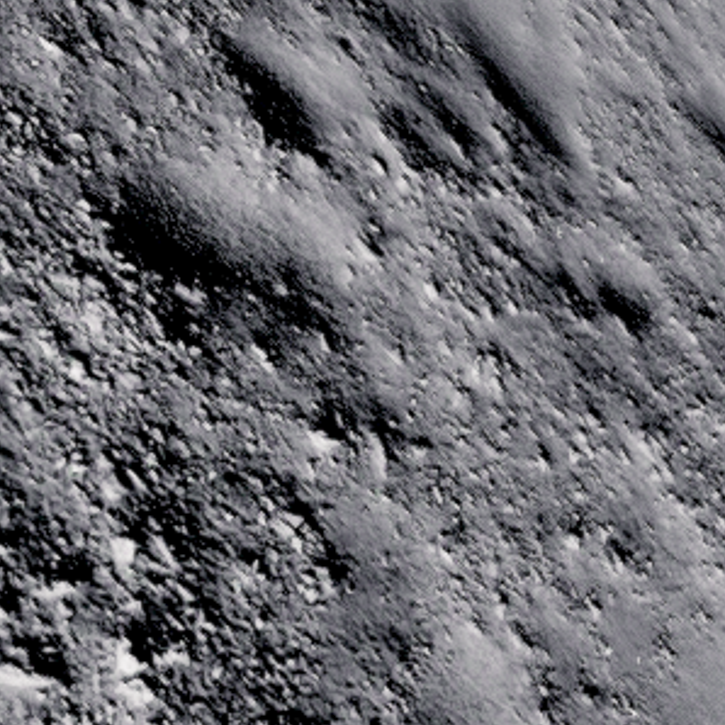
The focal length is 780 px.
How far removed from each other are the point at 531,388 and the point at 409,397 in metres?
0.80

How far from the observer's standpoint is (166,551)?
229cm

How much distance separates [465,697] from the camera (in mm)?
2826

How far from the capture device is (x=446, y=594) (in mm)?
2949

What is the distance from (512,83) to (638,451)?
2289 mm

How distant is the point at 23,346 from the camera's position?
2.23 meters

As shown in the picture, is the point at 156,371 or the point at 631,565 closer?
the point at 156,371

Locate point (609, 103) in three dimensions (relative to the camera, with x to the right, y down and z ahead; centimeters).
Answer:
(162, -177, 553)

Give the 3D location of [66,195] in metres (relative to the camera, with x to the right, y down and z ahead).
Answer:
(-1.02, -0.57, 2.53)

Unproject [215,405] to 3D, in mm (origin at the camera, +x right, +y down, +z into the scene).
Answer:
(-512, 141, 2604)

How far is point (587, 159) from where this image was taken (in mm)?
5023

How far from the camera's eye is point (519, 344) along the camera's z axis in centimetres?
385

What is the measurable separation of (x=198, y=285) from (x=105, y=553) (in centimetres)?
102

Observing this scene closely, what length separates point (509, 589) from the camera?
3.17 meters

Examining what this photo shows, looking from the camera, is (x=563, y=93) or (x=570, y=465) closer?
(x=570, y=465)

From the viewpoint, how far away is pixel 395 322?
11.0 ft

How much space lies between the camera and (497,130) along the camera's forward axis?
4524 mm

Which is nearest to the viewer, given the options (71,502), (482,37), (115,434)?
(71,502)

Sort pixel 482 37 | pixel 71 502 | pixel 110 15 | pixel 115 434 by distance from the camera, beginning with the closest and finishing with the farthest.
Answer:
1. pixel 71 502
2. pixel 115 434
3. pixel 110 15
4. pixel 482 37

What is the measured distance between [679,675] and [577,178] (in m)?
2.73

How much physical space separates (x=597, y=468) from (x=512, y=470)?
59 cm

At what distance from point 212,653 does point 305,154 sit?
211 centimetres

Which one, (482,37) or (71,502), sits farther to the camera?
(482,37)
